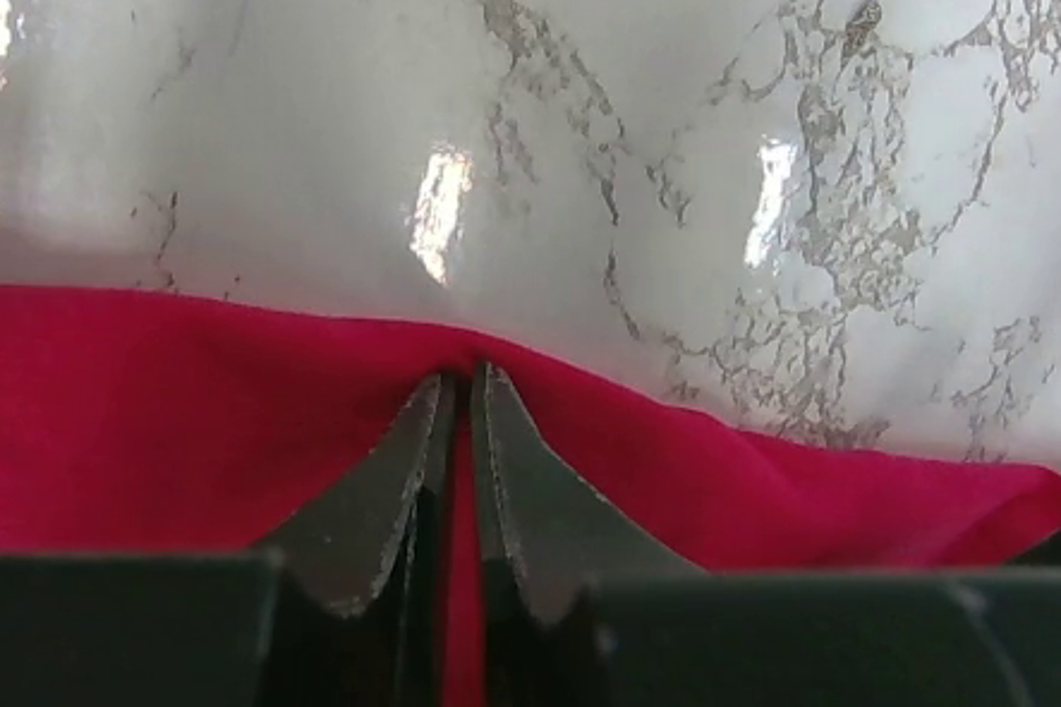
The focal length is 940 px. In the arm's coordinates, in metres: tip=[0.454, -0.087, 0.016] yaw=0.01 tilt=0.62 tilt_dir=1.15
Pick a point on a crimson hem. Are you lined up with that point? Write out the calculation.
Crimson hem: at (51, 415)
Where the gripper would land if lowered vertically: (450, 378)
Gap right in the image ≈ -0.059 m
Gap up in the image ≈ 0.005 m, after correcting for the viewing angle (in raw pixels, the point is below the landing spot)
Image right, in the arm's axes = (cos(yaw), sin(yaw)) = (cos(0.01), sin(0.01)) = (1.000, 0.010)
Image up, in the arm's axes = (-sin(yaw), cos(yaw)) = (-0.010, 1.000)
Move = gap right × image right + gap up × image up = -0.059 × (1.000, 0.010) + 0.005 × (-0.010, 1.000) = (-0.059, 0.004) m
Goal = tip + move = (0.454, -0.087) + (-0.059, 0.004) = (0.395, -0.083) m
Length of the move = √((-0.059)² + 0.004²) = 0.059 m
Lined up (within 0.02 m)? 0.059 ≥ 0.02, so no
